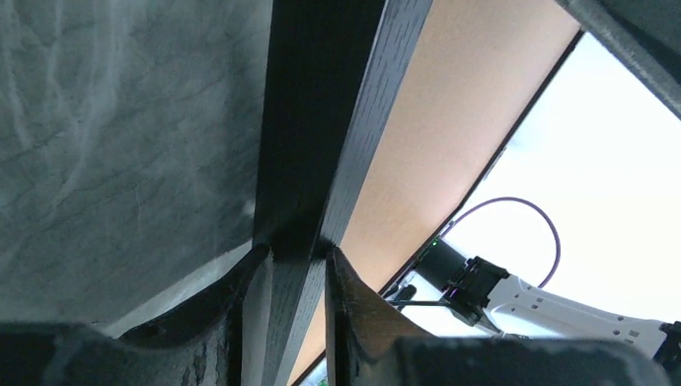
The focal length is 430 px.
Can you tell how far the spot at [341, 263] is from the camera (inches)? approx. 4.7in
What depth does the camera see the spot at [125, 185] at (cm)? approx. 8.4cm
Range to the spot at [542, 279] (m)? approx. 0.885m
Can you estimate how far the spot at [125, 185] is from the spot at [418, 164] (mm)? approx. 210mm
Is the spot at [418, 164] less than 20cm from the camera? no
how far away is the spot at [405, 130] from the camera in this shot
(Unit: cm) approx. 20.5cm
